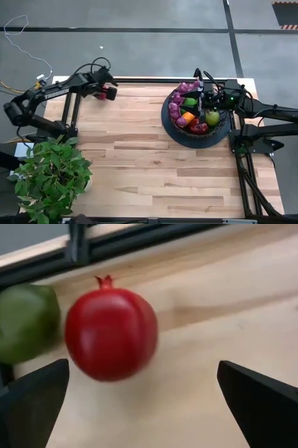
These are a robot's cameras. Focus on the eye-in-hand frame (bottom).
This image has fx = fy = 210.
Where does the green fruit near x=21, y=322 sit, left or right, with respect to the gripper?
left
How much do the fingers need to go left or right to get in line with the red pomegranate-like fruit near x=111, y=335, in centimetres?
2.5 centimetres to the left
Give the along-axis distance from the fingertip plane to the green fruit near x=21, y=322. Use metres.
approx. 0.085 metres
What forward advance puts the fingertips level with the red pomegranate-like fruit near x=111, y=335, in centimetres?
approx. 5.5 centimetres
